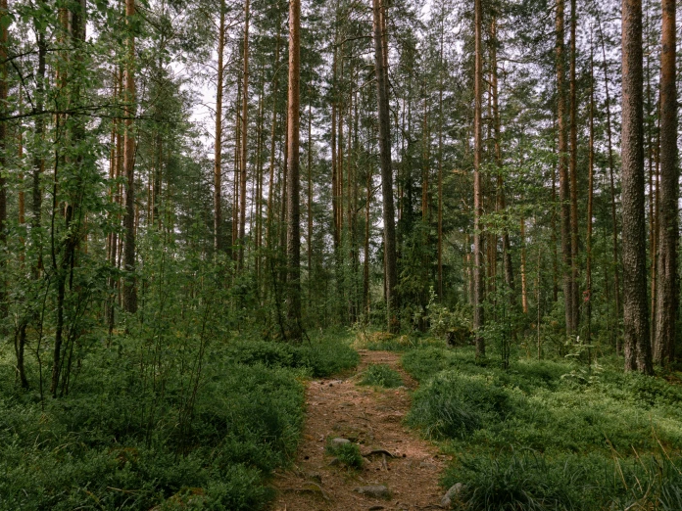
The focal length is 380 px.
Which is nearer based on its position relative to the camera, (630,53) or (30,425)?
(30,425)

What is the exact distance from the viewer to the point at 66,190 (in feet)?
12.7

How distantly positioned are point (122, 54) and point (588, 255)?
10.9m

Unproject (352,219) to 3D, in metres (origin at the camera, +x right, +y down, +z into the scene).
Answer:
(0.52, -1.68, 18.03)

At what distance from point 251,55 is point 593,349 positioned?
584 inches

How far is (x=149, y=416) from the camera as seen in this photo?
384cm

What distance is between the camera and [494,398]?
571 cm

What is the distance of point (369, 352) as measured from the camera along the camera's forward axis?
10235 millimetres

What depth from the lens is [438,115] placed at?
60.1 feet

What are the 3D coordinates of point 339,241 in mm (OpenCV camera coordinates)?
(-82, -654, 17721)

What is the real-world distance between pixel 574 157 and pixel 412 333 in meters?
7.52

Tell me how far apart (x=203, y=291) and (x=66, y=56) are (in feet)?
9.30

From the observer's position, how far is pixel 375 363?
8563mm

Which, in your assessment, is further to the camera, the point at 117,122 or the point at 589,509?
the point at 117,122

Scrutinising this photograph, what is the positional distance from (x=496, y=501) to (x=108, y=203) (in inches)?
183

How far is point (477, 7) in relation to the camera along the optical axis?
370 inches

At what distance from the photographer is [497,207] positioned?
1372cm

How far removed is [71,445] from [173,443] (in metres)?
0.86

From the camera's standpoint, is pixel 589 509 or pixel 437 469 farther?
pixel 437 469

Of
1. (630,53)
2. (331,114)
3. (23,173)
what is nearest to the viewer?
(23,173)

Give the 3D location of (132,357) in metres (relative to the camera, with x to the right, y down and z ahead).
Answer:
(-2.37, 1.16, 4.29)

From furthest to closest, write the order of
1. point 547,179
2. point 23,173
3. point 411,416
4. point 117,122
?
point 547,179 > point 411,416 > point 117,122 > point 23,173

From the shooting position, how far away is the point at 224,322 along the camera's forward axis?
151 inches
